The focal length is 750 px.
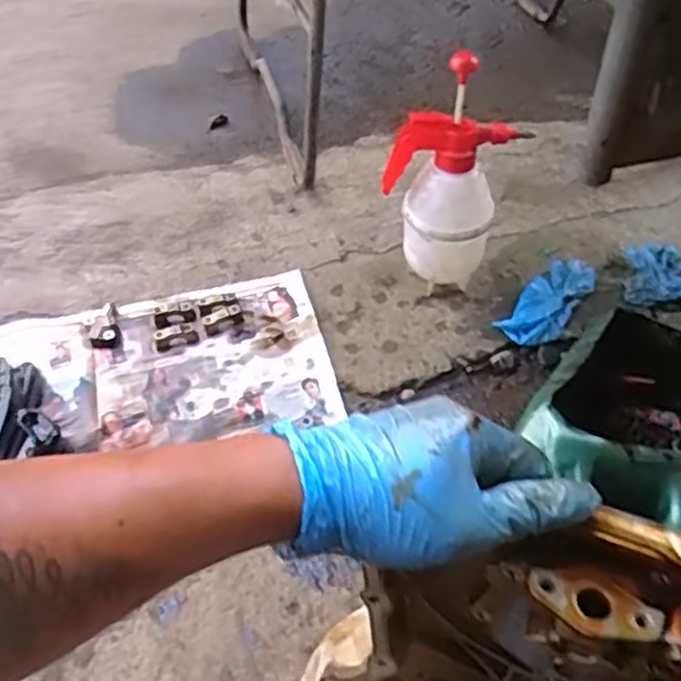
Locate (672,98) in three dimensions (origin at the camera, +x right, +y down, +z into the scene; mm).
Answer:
(370, -269, 822)

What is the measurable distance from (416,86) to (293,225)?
1.448 feet

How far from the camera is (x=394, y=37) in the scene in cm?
152.1

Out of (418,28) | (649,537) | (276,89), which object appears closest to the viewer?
(649,537)

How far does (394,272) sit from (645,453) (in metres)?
0.448

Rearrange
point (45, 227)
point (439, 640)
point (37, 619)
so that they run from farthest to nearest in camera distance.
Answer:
1. point (45, 227)
2. point (439, 640)
3. point (37, 619)

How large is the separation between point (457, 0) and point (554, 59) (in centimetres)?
29.8

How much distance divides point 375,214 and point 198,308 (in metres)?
0.310

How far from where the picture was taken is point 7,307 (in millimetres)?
1035

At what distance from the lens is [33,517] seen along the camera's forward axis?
270 millimetres

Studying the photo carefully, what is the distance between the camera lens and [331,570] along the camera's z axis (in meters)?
0.786

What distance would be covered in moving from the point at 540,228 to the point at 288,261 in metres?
0.379

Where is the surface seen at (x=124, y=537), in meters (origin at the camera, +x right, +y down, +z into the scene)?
(-0.079, 0.072, 0.281)

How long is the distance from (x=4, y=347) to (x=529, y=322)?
68.5 cm

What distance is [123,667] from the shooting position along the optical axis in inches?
28.17

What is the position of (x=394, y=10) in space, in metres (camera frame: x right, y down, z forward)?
(0.117, -0.715, 1.585)

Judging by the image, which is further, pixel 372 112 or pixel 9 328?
pixel 372 112

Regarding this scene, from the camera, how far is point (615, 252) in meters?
1.078

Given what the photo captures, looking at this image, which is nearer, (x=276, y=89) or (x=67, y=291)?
(x=67, y=291)

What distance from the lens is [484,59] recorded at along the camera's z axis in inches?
57.07

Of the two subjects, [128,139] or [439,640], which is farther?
[128,139]

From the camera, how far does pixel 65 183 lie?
3.970 feet

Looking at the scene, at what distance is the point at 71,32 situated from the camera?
1.529 m
